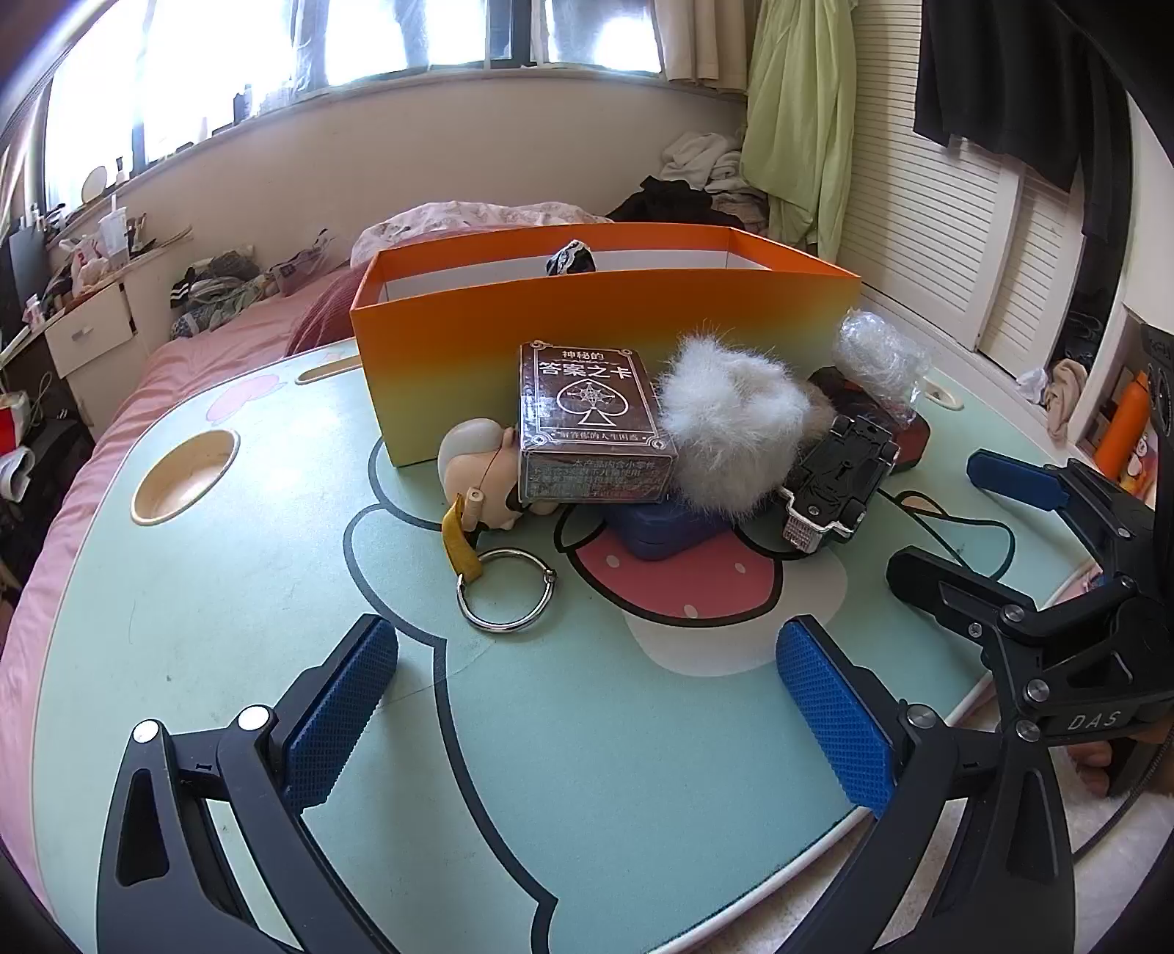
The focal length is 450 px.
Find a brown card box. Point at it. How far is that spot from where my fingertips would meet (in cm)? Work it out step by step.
Where the fingertips would meet: at (583, 609), depth ~ 13.1 cm
Brown card box: at (588, 426), depth ~ 11.3 cm
Forward = object depth - fingertip depth = 11.3 - 13.1 = -1.8 cm
Right of the fingertips ~ 0.1 cm
Down from the fingertips ~ -5.1 cm
Distance = sqrt(forward**2 + right**2 + down**2) = sqrt((-1.8)**2 + 0.1**2 + (-5.1)**2) = 5.4 cm
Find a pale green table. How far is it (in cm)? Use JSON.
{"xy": [588, 771], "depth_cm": 9.0}
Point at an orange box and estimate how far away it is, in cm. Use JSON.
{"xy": [477, 348], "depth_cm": 14.5}
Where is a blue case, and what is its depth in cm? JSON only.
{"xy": [661, 533], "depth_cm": 12.9}
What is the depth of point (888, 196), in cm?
72.7
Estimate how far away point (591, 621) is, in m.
0.121
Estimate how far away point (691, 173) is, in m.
1.109
